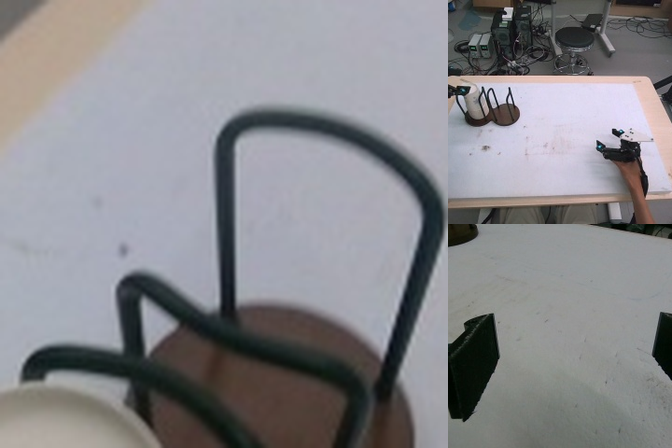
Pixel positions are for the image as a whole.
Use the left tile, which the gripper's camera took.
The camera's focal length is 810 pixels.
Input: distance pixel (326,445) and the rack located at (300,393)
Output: A string stretched from pixel (326,445) to the rack located at (300,393) would measure 2.4cm.
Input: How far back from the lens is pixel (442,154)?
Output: Pixel (442,154) has a depth from the camera of 43.0cm.
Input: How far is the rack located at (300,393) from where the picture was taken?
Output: In this image, the depth of the rack located at (300,393) is roughly 31.6cm.
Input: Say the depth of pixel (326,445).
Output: The camera's distance to pixel (326,445) comes out to 30.0cm.
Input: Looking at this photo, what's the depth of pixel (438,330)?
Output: Pixel (438,330) has a depth from the camera of 35.2cm.
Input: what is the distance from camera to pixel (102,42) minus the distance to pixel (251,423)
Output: With pixel (251,423) set to zero depth, pixel (102,42) sits at 21.4cm.
